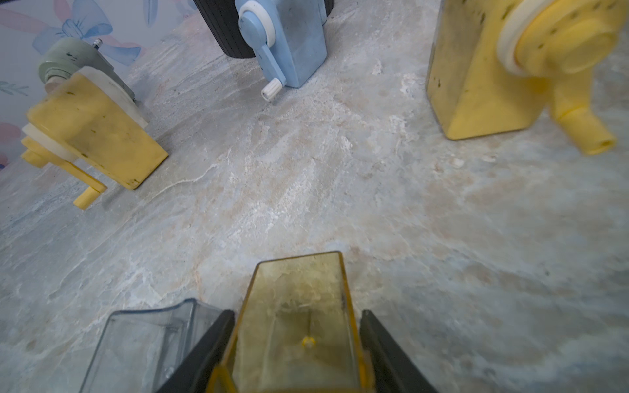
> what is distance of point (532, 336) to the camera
3.6 inches
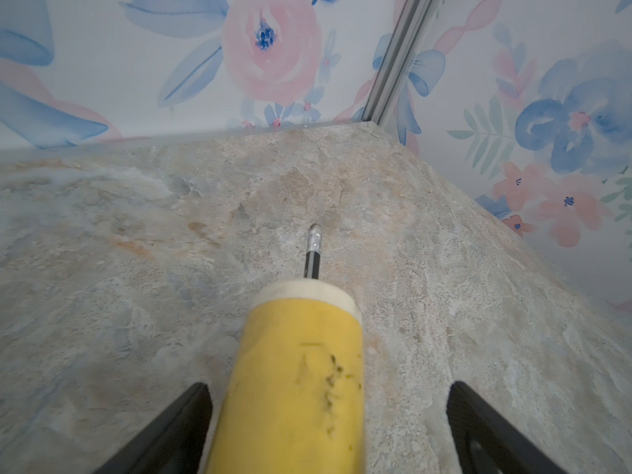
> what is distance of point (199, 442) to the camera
3.4 inches
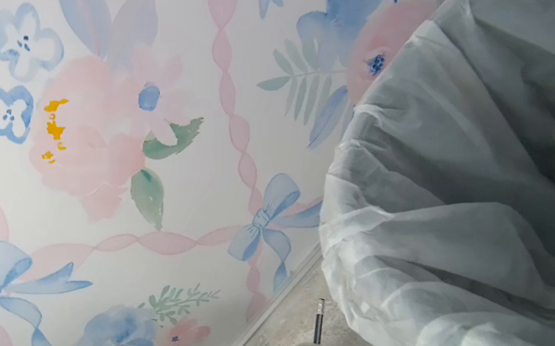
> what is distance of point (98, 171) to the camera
18.4 inches
